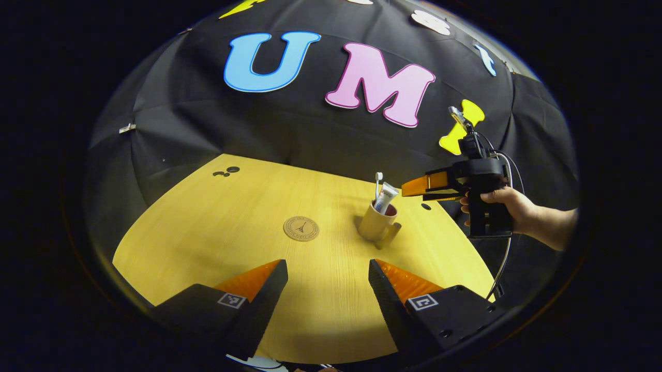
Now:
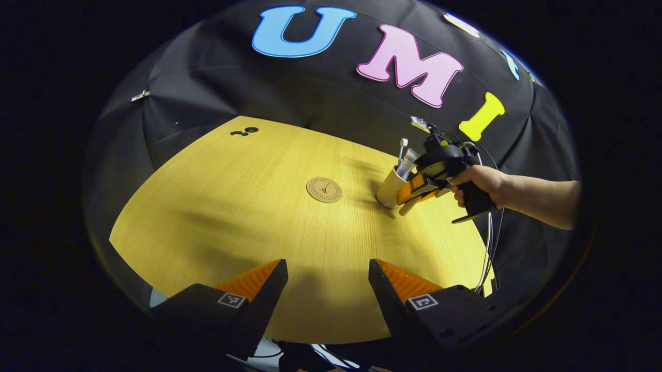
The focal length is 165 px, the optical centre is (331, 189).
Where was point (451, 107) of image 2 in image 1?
[427, 124]
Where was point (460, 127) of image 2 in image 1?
[440, 143]
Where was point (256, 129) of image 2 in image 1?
[238, 168]
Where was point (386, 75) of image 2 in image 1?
[355, 101]
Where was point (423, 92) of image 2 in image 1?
[396, 113]
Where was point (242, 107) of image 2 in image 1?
[223, 144]
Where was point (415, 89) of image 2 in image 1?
[387, 111]
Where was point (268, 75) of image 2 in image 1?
[244, 113]
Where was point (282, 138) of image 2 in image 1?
[262, 176]
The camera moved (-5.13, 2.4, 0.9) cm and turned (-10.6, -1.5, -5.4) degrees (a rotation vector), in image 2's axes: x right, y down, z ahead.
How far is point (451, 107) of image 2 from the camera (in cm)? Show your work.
Match in image 1: (427, 124)
Lens distortion: too large to triangulate
Depth ≈ 45.2 cm
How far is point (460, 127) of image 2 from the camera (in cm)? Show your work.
Match in image 1: (440, 143)
Lens distortion: too large to triangulate
Depth ≈ 50.7 cm
